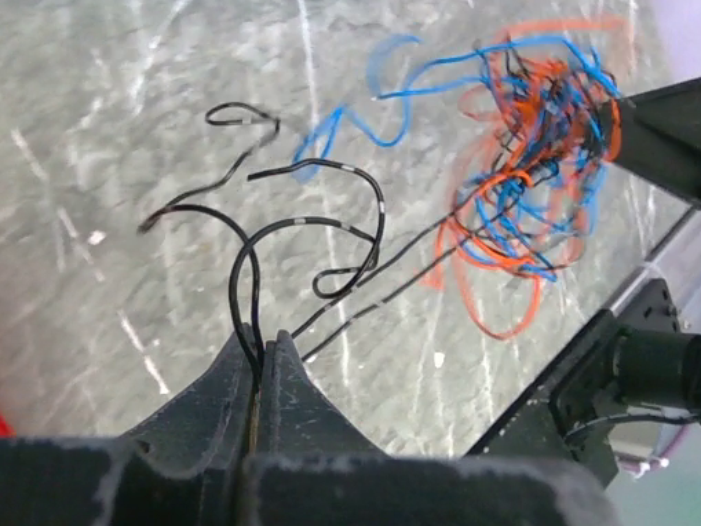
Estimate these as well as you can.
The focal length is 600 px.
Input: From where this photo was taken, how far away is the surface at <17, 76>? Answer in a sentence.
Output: The range from the camera to the surface at <17, 76> is 26.1 cm.
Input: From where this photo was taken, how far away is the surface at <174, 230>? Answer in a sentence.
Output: The range from the camera to the surface at <174, 230> is 30.6 cm.
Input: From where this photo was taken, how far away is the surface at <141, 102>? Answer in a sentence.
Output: The range from the camera to the surface at <141, 102> is 29.8 cm.
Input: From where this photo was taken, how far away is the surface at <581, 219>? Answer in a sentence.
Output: The range from the camera to the surface at <581, 219> is 53.3 cm.
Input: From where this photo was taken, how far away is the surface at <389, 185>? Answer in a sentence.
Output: The range from the camera to the surface at <389, 185> is 39.9 cm.
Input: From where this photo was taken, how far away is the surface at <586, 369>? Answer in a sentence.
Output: The range from the camera to the surface at <586, 369> is 50.9 cm.
